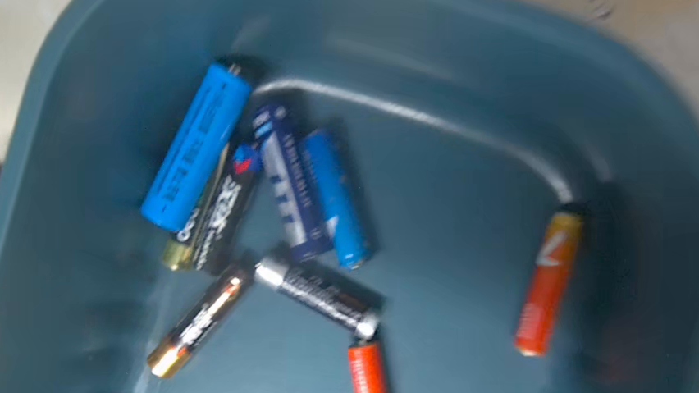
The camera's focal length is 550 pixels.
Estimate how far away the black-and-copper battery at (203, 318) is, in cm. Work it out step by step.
Physical size ≈ 4.6 cm
Edges: (154, 375), (248, 267)
Size in the image = √((248 - 154)² + (375 - 267)²) = 143 px
Depth = focal length × physical size / size in the image = 550 × 4.6 / 143 = 17.7 cm
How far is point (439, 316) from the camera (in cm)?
18.2
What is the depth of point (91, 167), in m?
0.144
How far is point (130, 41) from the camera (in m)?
0.135
